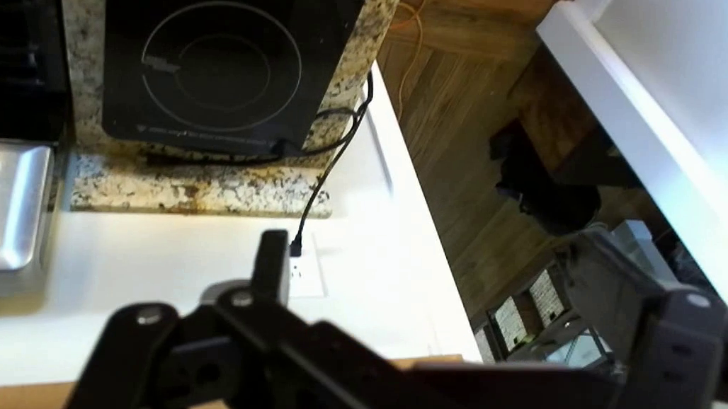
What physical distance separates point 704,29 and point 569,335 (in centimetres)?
256.9

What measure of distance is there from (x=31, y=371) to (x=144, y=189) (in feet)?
1.023

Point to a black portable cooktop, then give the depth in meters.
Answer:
(222,58), 0.663 meters

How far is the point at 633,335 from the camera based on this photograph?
13.3 centimetres

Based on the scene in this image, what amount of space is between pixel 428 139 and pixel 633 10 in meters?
0.996

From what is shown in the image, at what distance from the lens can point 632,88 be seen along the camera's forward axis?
1.745 m

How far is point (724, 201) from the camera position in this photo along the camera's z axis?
1.481 m

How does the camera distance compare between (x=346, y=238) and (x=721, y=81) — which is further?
(x=721, y=81)

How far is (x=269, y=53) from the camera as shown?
674 millimetres

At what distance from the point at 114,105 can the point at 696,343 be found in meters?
0.728

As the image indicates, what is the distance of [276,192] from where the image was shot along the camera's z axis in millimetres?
905

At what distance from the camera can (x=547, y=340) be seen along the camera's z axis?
3.741 metres

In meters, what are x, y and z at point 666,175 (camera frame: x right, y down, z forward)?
(0.879, -0.084, 1.573)

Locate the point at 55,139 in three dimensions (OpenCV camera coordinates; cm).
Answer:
(-41.1, -8.7, 67.1)

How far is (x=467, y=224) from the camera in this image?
10.773 feet

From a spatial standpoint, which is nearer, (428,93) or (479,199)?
(428,93)

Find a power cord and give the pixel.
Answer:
(338, 152)

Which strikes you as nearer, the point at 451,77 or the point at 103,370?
the point at 103,370

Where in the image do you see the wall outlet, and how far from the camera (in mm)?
(306, 273), 838 mm

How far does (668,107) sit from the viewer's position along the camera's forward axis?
1693 mm
